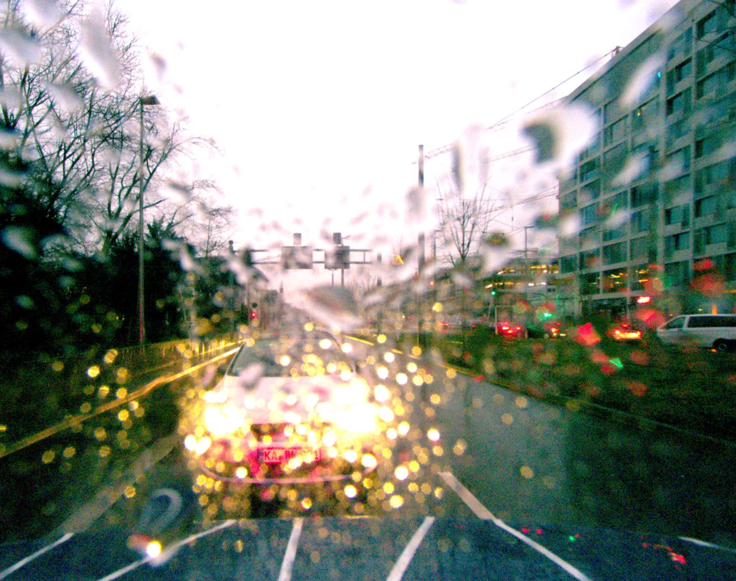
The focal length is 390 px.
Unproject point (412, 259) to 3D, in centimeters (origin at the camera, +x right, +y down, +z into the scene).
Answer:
(244, -185, 2497)

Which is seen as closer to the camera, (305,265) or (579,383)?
(579,383)

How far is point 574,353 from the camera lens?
690 inches

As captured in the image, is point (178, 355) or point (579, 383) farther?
point (178, 355)

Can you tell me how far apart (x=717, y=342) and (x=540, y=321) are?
52004 mm

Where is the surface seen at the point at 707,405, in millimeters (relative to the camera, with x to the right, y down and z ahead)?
(5396, 1926, 7239)

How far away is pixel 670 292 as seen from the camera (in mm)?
44595

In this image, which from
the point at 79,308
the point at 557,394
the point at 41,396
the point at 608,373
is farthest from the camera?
the point at 79,308

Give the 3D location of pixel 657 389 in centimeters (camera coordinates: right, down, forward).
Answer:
(585, 211, 908)

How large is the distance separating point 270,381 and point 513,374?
25.2ft

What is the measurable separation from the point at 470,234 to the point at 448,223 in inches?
37.4

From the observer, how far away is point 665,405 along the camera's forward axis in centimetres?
724

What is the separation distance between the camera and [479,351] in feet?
58.4

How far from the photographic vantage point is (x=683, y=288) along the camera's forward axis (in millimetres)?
44438

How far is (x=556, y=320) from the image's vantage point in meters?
72.0

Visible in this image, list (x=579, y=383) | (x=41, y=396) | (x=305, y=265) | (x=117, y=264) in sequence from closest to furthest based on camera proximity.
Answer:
1. (x=41, y=396)
2. (x=579, y=383)
3. (x=117, y=264)
4. (x=305, y=265)

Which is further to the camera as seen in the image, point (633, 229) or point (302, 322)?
point (633, 229)

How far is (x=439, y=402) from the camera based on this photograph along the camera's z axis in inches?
300

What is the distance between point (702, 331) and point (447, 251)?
1476cm

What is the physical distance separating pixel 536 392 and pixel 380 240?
22434 mm

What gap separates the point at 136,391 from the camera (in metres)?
8.08

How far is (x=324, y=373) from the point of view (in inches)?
205

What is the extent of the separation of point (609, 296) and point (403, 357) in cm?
4920
